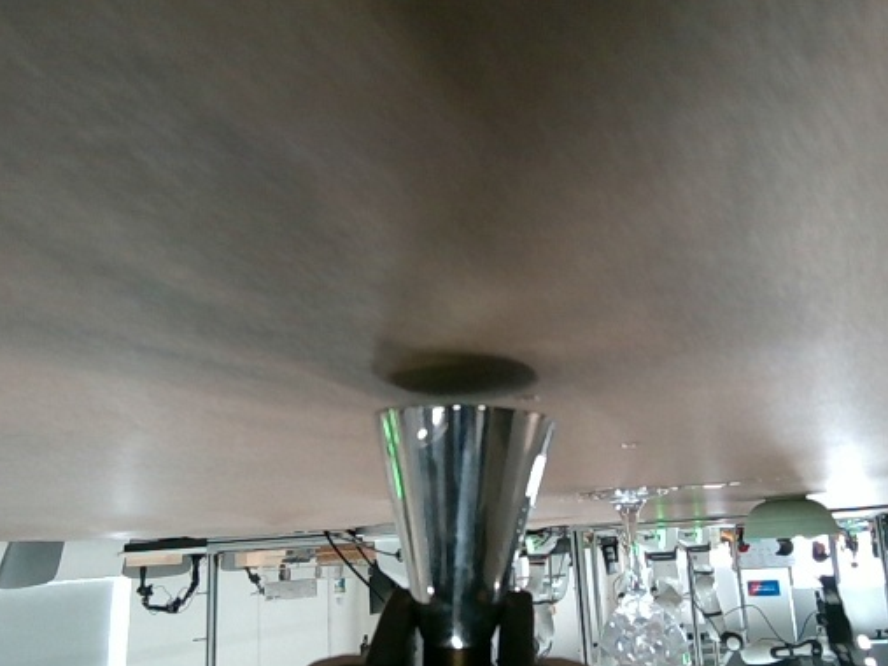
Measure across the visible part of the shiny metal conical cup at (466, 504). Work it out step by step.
Real span ≈ 4.8 cm
Endpoints: (466, 405), (466, 645)
Apparent span = 645 - 405 = 240 px
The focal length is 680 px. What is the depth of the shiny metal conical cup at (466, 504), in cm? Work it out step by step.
Depth = focal length * real span / apparent span = 680 * 4.8 / 240 = 13.6 cm
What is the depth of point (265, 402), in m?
0.162
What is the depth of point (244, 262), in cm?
8.5
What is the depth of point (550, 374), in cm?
15.4
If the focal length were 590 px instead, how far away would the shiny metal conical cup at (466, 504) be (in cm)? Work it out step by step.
Depth = focal length * real span / apparent span = 590 * 4.8 / 240 = 11.8 cm
